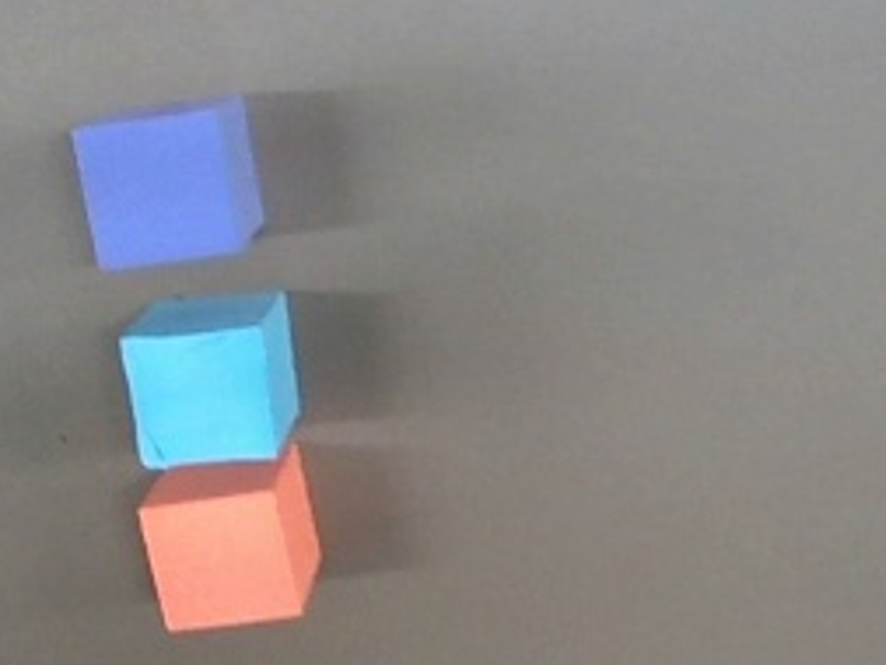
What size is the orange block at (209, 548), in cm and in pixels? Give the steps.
Real size: about 7.4 cm
Edge pixels: (152, 561), (313, 525)
Size in pixels = sqrt((313 - 152)^2 + (561 - 525)^2) = 165 px
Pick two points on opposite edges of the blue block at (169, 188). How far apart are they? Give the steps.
Real size: about 6.2 cm
Edge pixels: (157, 111), (181, 260)
Size in pixels = sqrt((181 - 157)^2 + (260 - 111)^2) = 151 px
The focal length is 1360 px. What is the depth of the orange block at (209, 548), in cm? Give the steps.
Depth = focal length * real size / size in pixels = 1360 * 7.4 / 165 = 61.0 cm
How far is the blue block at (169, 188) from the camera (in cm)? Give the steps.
Depth = focal length * real size / size in pixels = 1360 * 6.2 / 151 = 55.8 cm
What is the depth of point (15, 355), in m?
0.644
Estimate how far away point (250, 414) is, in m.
0.585
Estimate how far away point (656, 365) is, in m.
0.624
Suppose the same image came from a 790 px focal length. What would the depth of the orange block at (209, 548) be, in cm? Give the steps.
Depth = focal length * real size / size in pixels = 790 * 7.4 / 165 = 35.4 cm
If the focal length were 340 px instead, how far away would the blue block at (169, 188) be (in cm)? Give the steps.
Depth = focal length * real size / size in pixels = 340 * 6.2 / 151 = 14.0 cm
